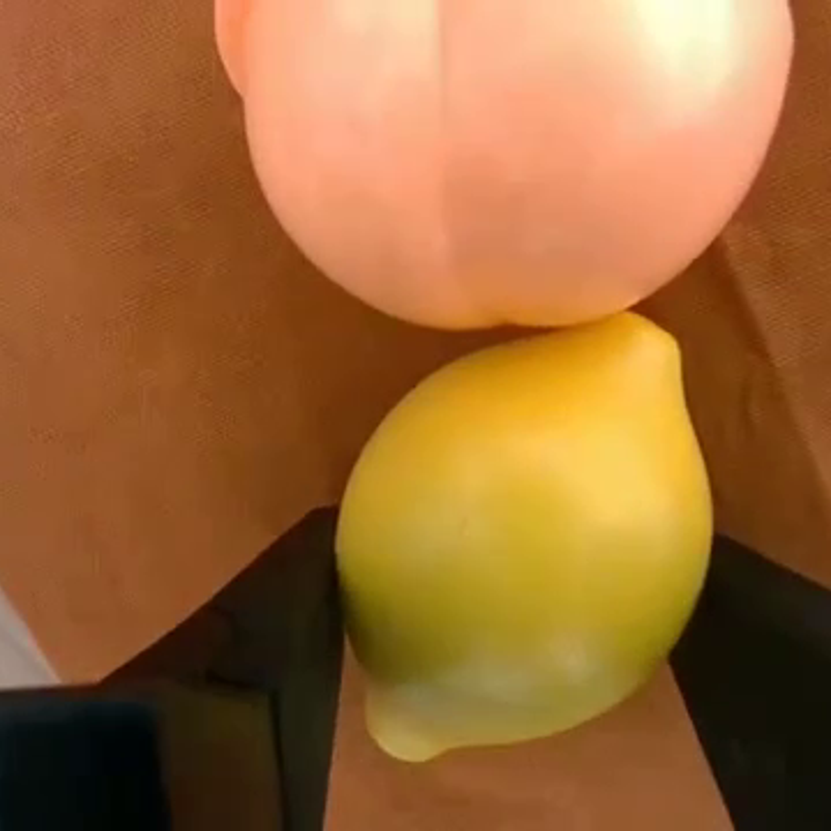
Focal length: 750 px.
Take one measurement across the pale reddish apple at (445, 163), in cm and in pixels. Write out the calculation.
Actual size ≈ 5.0 cm
Endpoints: (252, 163), (760, 163)
Size in the image = 760 - 252 = 508 px
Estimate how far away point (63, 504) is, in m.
0.117
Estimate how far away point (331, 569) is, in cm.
8.8
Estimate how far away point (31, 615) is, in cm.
12.2
